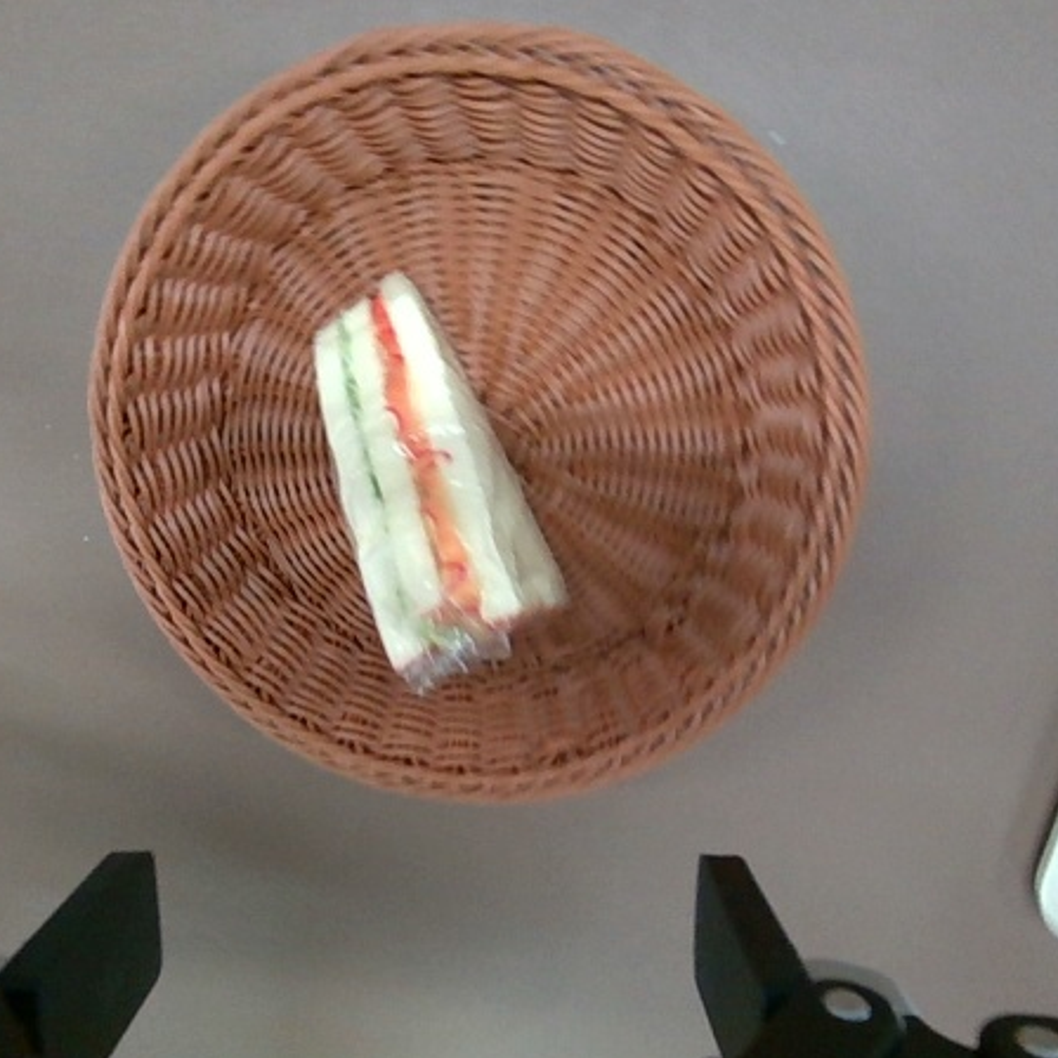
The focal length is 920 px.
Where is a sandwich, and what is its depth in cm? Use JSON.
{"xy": [430, 501], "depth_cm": 30.3}
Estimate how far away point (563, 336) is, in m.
0.363
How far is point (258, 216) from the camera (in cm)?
34.5
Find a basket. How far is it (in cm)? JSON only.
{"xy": [686, 350], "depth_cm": 36.4}
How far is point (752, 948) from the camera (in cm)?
11.6
